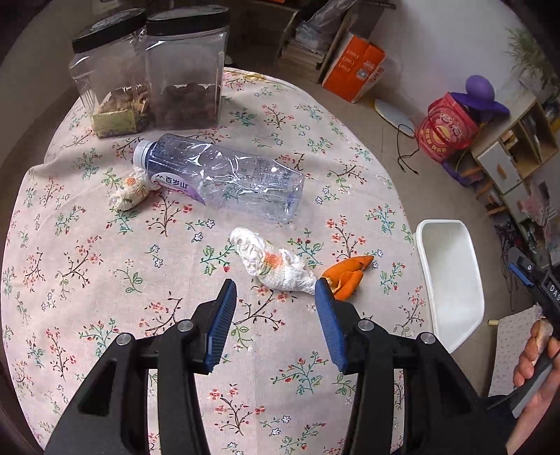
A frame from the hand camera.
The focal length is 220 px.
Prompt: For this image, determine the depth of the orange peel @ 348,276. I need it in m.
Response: Looking through the camera, the orange peel @ 348,276 is about 0.199 meters away.

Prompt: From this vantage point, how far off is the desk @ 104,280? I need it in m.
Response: In camera coordinates, the desk @ 104,280 has a depth of 0.161 meters.

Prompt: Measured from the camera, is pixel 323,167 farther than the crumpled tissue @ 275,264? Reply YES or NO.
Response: YES

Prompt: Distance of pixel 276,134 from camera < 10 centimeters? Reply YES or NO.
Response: NO

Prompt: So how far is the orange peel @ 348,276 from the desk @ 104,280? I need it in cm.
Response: The orange peel @ 348,276 and the desk @ 104,280 are 24.4 centimeters apart.

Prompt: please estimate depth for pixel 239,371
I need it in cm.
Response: The depth of pixel 239,371 is 16.5 centimeters.

